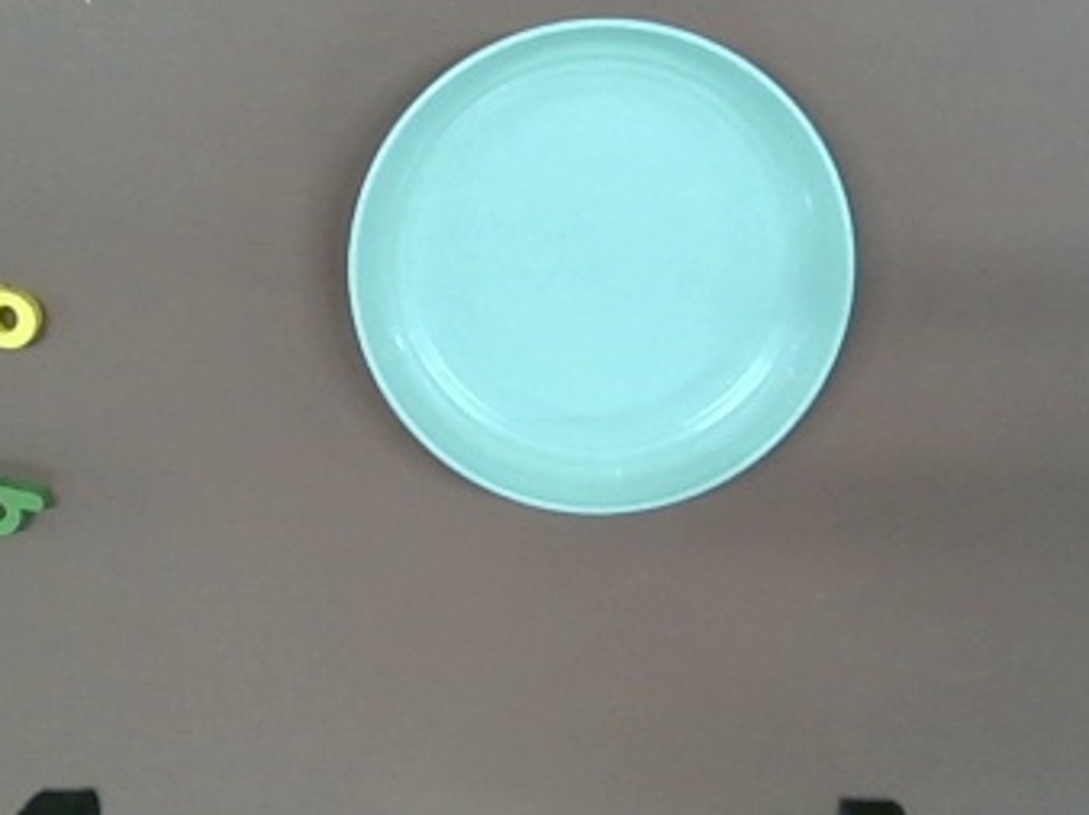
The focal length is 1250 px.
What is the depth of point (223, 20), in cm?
48.5
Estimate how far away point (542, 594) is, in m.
0.560
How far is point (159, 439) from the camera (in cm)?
53.6
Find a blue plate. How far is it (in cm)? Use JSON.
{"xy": [600, 268], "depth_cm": 51.2}
